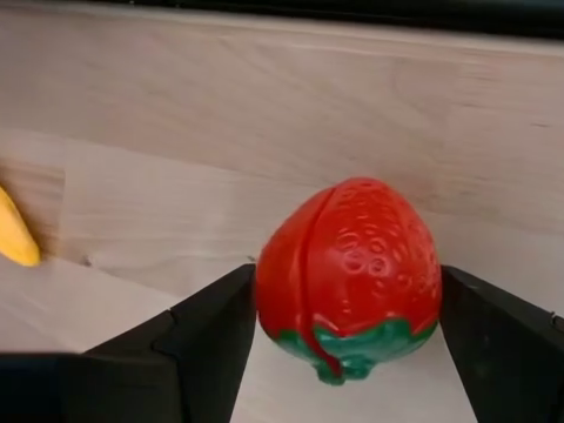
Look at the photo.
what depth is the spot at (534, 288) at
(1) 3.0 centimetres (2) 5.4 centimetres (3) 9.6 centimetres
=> (3) 9.6 centimetres
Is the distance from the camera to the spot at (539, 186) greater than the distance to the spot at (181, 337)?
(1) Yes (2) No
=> (1) Yes
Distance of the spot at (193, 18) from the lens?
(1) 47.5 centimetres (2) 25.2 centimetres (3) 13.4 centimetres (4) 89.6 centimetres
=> (3) 13.4 centimetres
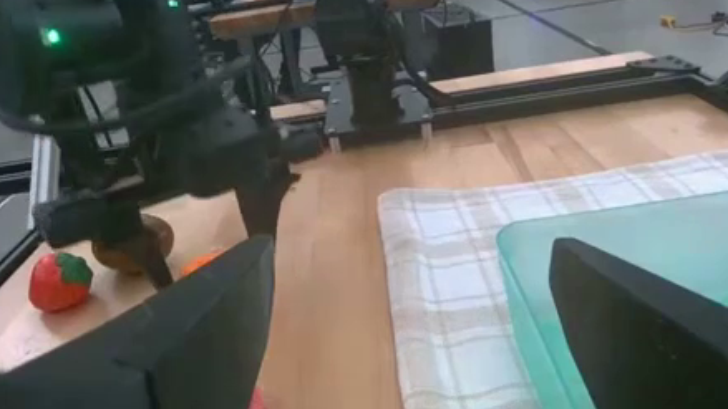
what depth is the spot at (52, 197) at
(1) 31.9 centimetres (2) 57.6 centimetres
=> (2) 57.6 centimetres
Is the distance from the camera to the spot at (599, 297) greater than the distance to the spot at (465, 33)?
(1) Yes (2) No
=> (2) No
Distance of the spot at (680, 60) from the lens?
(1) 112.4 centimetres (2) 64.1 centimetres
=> (2) 64.1 centimetres
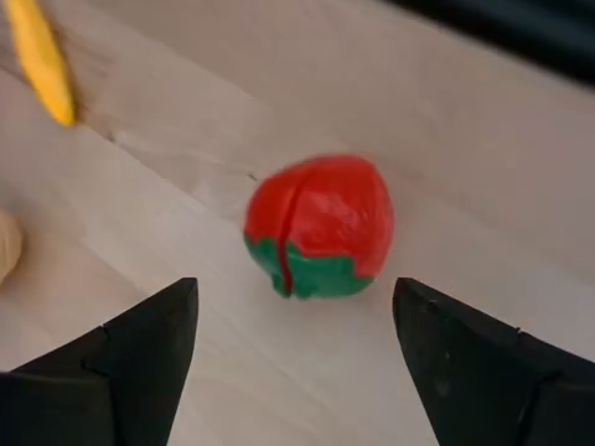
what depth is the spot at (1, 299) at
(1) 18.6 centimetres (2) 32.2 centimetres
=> (1) 18.6 centimetres
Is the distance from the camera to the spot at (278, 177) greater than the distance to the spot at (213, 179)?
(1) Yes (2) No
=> (2) No
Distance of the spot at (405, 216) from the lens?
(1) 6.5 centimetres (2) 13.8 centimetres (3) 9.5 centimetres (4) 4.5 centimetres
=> (2) 13.8 centimetres
